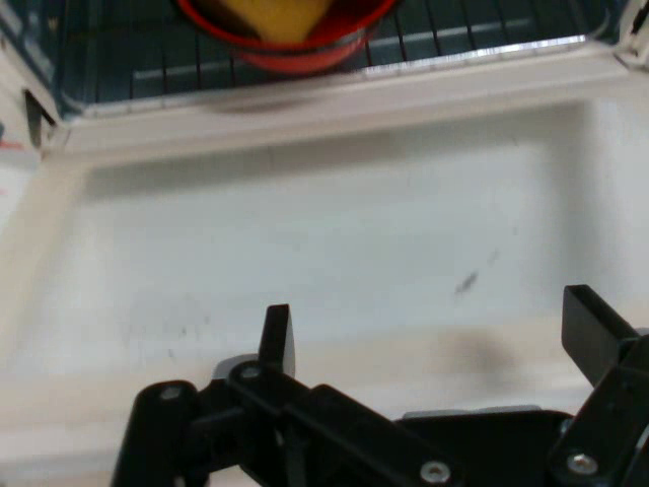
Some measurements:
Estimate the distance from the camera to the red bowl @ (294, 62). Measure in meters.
0.359 metres.
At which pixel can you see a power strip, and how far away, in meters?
Power strip not visible.
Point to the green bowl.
No green bowl in view.
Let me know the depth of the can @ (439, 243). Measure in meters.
Can not visible.
